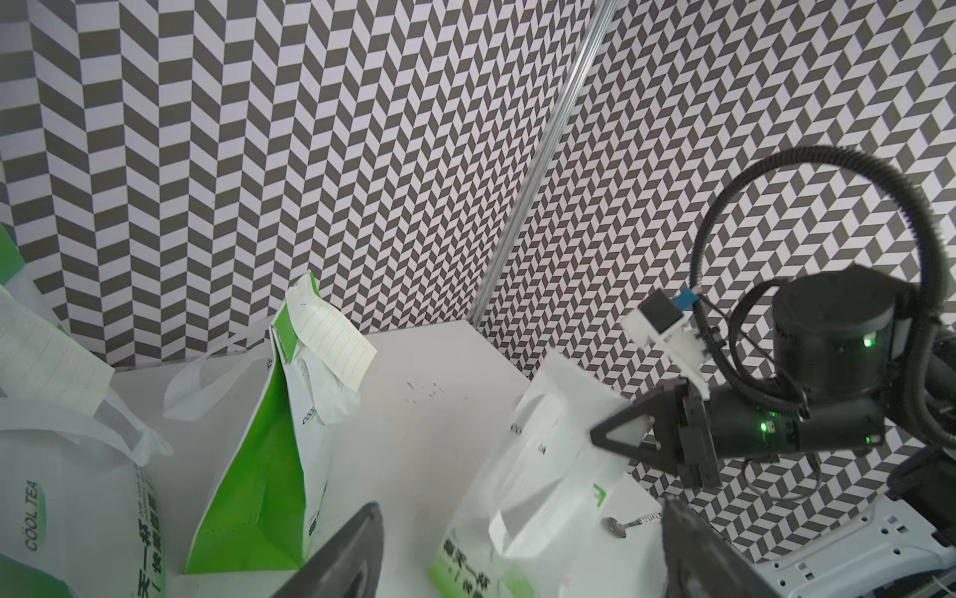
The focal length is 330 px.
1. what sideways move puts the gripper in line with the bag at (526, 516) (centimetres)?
Looks like 1.6 cm right.
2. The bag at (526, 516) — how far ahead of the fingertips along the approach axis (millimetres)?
139 mm ahead.
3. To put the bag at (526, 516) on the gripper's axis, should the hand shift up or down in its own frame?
It's down.
